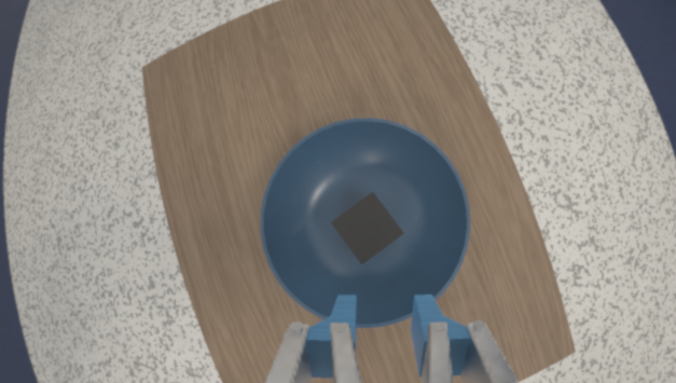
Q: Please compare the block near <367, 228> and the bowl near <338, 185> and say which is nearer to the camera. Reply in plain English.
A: The block, it seems.
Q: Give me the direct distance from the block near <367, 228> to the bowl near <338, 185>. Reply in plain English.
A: It comes to 62 mm.
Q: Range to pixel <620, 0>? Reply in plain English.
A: 997 mm.
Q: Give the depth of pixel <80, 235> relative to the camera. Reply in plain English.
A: Roughly 336 mm from the viewpoint.
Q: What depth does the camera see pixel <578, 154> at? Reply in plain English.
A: About 288 mm from the camera.
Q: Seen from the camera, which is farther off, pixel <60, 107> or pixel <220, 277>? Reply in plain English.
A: Pixel <60, 107> is more distant.
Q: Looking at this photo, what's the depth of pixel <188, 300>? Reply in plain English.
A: 308 mm.
